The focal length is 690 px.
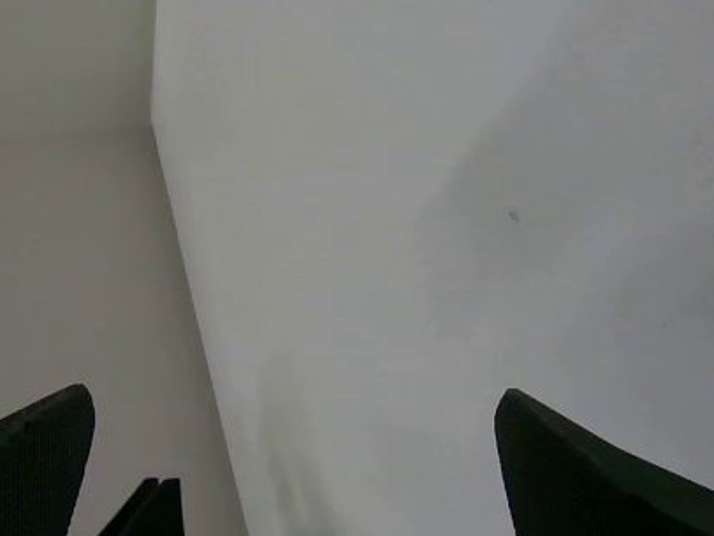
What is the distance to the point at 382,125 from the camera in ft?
0.946

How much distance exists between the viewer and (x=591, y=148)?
180mm

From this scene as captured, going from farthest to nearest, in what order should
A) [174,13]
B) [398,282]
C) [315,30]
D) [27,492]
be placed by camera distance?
[174,13], [315,30], [398,282], [27,492]

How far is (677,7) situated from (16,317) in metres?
0.896

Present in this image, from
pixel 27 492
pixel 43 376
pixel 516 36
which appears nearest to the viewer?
pixel 27 492

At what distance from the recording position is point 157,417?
34.49 inches

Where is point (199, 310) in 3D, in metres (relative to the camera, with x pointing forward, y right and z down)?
(0.823, -0.190, 0.051)

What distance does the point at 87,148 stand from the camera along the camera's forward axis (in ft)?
3.258

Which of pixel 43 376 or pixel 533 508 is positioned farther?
pixel 43 376

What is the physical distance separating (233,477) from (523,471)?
80.1cm

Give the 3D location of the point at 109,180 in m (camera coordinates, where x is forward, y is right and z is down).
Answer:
(0.984, -0.356, -0.126)

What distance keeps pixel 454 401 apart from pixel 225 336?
45.3 centimetres

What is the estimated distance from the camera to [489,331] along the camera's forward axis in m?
0.237

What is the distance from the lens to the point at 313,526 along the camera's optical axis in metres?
0.496

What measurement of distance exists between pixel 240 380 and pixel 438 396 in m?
0.418

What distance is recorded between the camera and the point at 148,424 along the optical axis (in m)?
0.870

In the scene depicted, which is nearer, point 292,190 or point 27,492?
point 27,492

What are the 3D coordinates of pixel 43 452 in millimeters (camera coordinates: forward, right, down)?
(117, -56, 33)

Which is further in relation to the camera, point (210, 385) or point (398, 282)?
point (210, 385)

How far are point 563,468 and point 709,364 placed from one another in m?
0.068

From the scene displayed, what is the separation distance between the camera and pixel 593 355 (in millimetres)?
191

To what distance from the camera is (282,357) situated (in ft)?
1.648

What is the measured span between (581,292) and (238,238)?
410 mm
